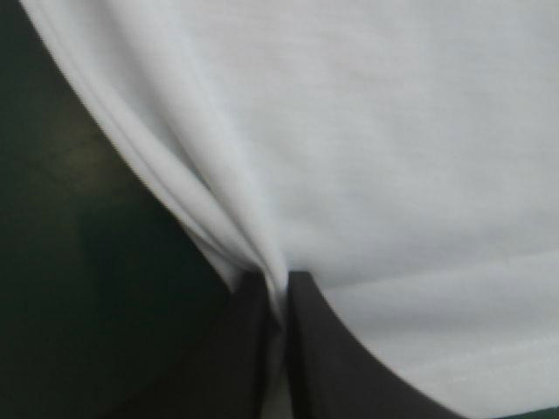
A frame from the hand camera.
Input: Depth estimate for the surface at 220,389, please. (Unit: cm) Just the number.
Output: 6.5
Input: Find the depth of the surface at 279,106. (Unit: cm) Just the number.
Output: 9.9
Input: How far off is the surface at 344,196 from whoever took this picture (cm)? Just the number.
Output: 10.3
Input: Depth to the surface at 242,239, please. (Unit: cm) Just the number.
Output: 10.3
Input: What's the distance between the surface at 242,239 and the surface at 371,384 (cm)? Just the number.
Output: 4.7
